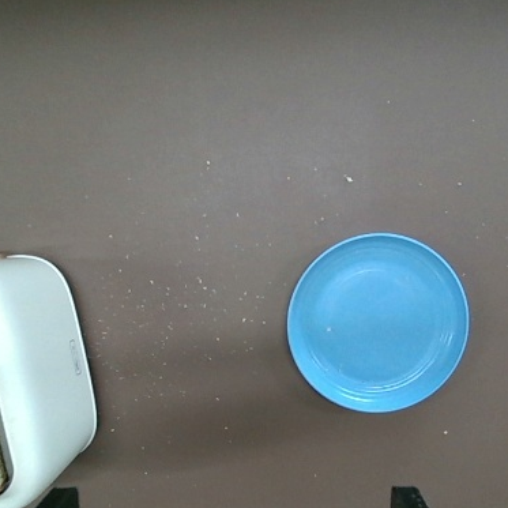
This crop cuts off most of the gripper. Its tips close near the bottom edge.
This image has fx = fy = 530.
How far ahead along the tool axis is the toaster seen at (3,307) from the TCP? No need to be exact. Roughly 11 in.
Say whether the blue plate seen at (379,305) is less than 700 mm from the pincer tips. yes
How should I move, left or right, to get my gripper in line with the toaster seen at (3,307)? The toaster seen at (3,307)? left.
